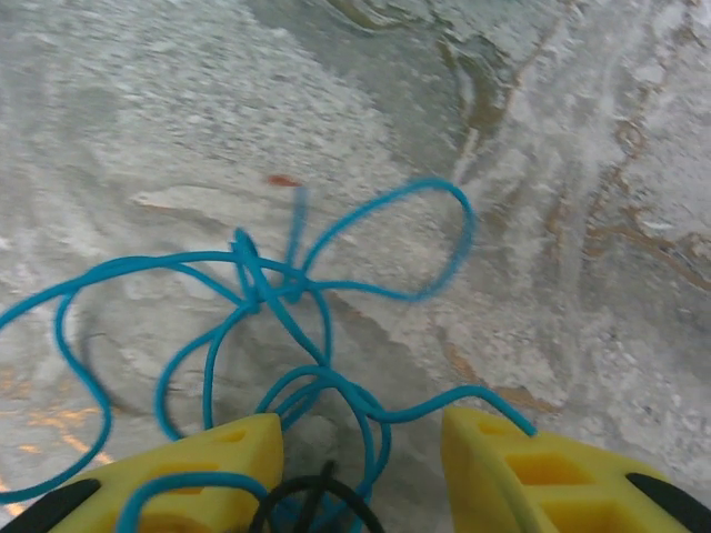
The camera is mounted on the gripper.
distance camera to point column 571, row 240 (inches):
4.8
estimated 3D distance, point column 510, row 217 to point column 572, row 152 (inches):
1.2
point column 510, row 217 distance from viewpoint (inches):
4.7
